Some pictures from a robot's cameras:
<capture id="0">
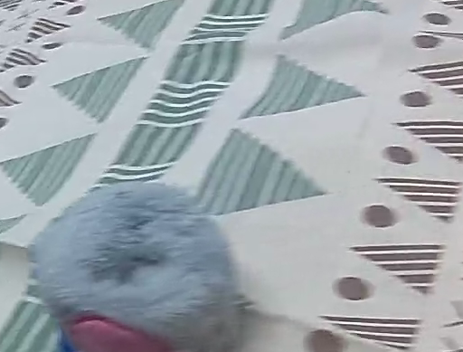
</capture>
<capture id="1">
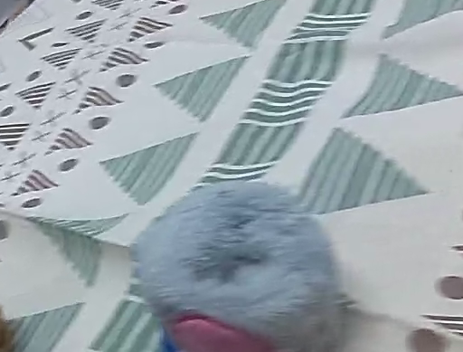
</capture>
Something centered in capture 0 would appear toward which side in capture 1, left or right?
right
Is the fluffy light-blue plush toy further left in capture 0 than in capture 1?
yes
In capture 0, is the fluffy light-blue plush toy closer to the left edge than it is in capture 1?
yes
